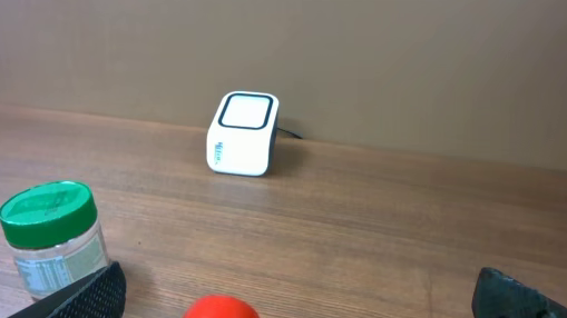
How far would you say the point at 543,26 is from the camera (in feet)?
1.61

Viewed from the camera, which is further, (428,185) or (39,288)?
(428,185)

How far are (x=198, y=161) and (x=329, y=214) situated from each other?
0.23m

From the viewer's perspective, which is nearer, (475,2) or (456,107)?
(475,2)

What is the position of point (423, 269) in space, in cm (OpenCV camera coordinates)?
(14.2, 11.2, 36.0)

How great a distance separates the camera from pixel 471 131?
0.58 m

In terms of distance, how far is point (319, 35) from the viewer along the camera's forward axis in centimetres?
56.7

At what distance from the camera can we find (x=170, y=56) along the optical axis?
0.64 metres

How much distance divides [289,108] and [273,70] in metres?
0.07

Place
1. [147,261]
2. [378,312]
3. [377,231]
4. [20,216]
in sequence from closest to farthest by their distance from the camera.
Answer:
[20,216] < [378,312] < [147,261] < [377,231]

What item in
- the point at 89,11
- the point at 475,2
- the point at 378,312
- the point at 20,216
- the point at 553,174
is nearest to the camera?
the point at 20,216

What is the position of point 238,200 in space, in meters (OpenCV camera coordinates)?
(-0.056, 0.053, 0.465)

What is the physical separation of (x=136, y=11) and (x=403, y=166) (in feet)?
1.69

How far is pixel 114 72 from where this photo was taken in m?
0.68

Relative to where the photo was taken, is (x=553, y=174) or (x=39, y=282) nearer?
(x=39, y=282)

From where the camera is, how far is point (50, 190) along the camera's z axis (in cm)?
31.5

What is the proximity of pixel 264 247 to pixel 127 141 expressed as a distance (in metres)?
0.36

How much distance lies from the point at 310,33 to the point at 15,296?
487 mm

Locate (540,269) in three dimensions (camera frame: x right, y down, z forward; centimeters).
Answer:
(26.8, 11.5, 36.2)

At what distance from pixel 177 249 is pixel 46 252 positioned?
0.408 ft

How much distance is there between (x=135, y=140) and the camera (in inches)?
24.33

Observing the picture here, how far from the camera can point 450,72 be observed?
1.795ft

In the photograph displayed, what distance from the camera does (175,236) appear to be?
398 mm
